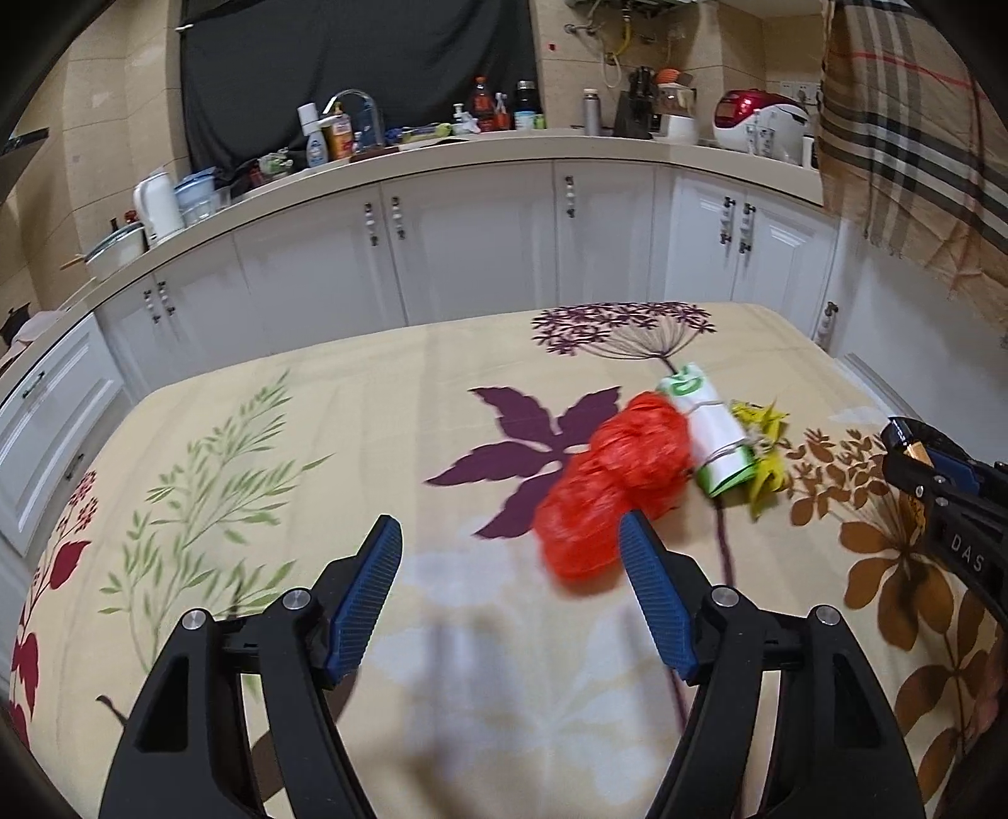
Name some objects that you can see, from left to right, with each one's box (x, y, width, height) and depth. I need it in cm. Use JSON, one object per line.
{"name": "red plastic bag", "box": [533, 392, 159, 189], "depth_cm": 15.3}
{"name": "silver thermos bottle", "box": [583, 88, 18, 48], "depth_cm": 104.0}

